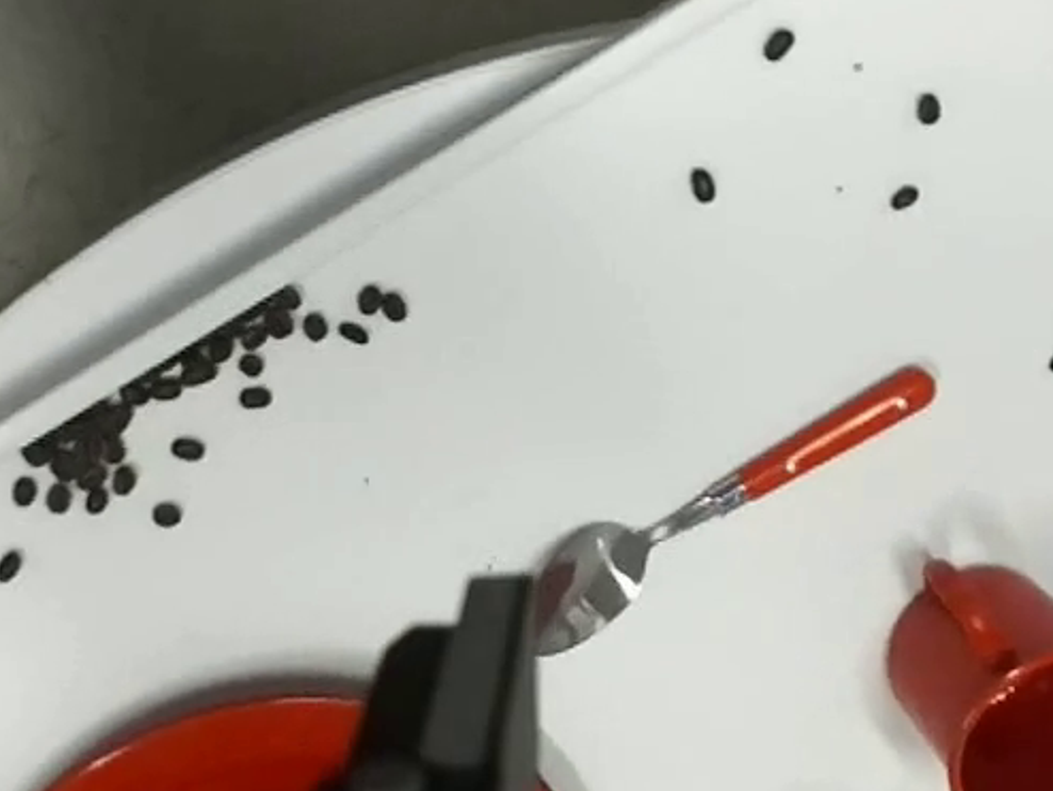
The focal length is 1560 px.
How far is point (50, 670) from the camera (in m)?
0.586
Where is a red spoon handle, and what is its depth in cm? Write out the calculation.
Location: (900, 395)
Edges: (742, 489), (929, 378)
Size in pixels = sqrt((929 - 742)^2 + (489 - 378)^2) = 217 px
Physical size: about 8.7 cm
Depth = focal length * physical size / size in pixels = 1560 * 8.7 / 217 = 62.5 cm
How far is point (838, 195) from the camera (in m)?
0.585
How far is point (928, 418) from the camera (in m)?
0.637
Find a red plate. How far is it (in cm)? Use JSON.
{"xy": [237, 762], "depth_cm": 59.5}
